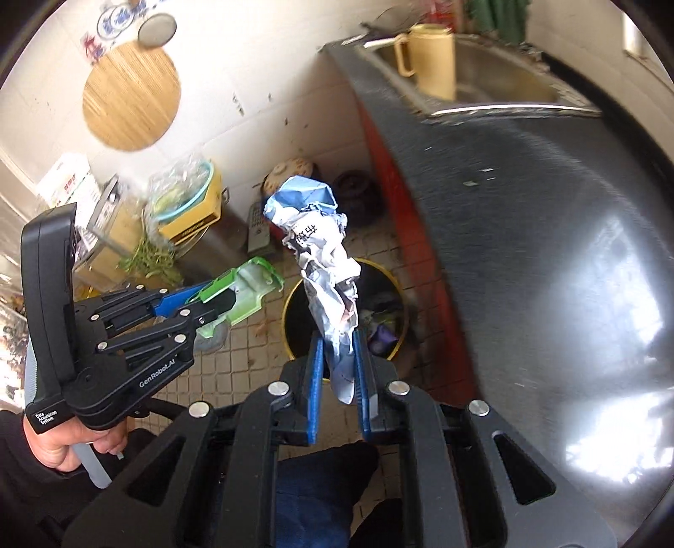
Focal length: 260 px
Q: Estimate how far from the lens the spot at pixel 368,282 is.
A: 59.8cm.
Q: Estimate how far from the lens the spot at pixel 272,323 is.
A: 108.8cm.
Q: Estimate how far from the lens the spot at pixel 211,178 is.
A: 83.2cm.
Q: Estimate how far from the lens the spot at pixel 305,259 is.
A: 12.2cm.
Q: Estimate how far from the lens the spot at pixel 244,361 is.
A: 104.7cm.
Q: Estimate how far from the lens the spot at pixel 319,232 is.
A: 12.7cm.
